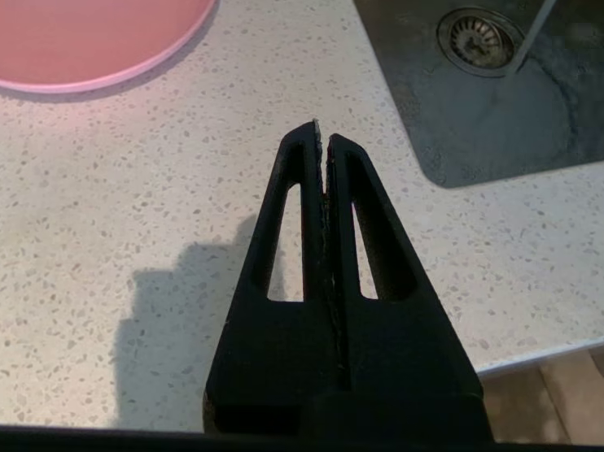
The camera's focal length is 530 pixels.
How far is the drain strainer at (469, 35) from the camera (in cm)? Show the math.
Real size ≈ 9.9 cm
Opposite edges: (441, 21), (511, 57)
Size in pixels = √((511 - 441)² + (57 - 21)²) = 79 px
Distance = focal length · real size / size in pixels = 530 · 9.9 / 79 = 66.4 cm
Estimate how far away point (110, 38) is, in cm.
35.1
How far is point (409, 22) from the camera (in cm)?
68.7
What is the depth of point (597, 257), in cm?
29.5
